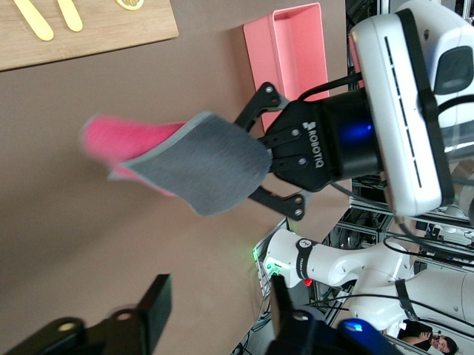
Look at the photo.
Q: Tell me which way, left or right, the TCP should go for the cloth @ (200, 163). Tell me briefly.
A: To center on the cloth @ (200, 163), the arm must translate left.
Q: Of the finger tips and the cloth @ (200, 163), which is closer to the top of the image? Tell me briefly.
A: The cloth @ (200, 163) is nearer the top of the image than the finger tips.
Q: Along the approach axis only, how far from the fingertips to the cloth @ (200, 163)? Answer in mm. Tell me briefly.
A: The gripper's remaining advance to be level with the cloth @ (200, 163) is 58 millimetres.
